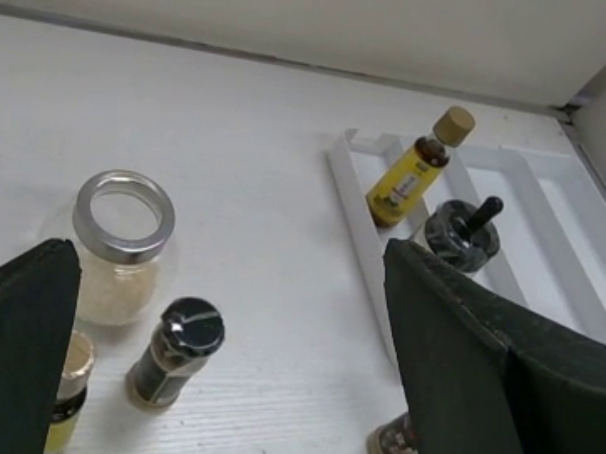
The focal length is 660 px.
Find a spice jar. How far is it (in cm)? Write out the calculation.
Location: (171, 352)
Endpoints: (152, 335), (196, 373)
Size in the image = sqrt((196 - 152)^2 + (373 - 335)^2) = 58 px
True size ≈ 3.7 cm
Depth = focal length * true size / size in the image = 660 * 3.7 / 58 = 42.1 cm
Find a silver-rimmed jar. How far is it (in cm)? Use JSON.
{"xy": [121, 247], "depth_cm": 42.4}
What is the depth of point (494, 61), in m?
0.899
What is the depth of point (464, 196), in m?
0.753
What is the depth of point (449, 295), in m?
0.107
